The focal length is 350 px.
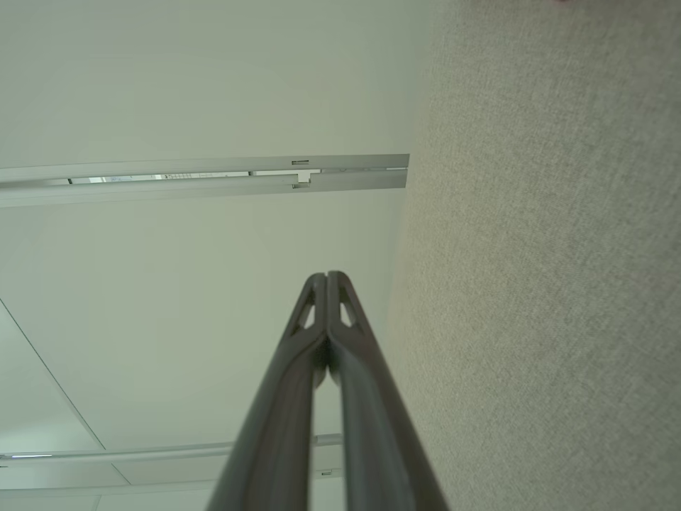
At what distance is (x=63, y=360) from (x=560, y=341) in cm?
113.7

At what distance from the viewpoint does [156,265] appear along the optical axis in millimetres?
732

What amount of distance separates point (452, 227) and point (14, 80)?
0.71 m

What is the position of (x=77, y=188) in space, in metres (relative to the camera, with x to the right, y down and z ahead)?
(-0.493, -0.126, 0.611)

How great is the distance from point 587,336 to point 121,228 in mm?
765

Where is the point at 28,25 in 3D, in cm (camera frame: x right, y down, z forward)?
(-47.4, -35.1, 47.3)

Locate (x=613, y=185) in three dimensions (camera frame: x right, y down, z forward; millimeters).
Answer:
(107, -27, 141)

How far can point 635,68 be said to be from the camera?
0.13 m

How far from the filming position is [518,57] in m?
0.19

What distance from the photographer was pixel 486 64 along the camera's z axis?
0.723ft

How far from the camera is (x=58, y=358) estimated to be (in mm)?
870

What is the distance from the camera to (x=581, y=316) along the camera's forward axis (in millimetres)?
161

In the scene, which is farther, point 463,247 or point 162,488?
point 162,488

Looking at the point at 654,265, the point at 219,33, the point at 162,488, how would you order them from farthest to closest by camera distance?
1. the point at 162,488
2. the point at 219,33
3. the point at 654,265

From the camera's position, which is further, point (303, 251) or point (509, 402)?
point (303, 251)

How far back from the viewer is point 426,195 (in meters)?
0.32

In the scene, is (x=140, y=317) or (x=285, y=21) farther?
(x=140, y=317)

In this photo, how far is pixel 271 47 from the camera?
0.54 meters

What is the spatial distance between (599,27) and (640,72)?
0.097 feet

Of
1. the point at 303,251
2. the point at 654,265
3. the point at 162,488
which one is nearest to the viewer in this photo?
the point at 654,265

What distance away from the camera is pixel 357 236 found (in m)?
0.75

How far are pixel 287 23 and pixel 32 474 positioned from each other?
5.599ft

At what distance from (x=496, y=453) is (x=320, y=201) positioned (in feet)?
1.75
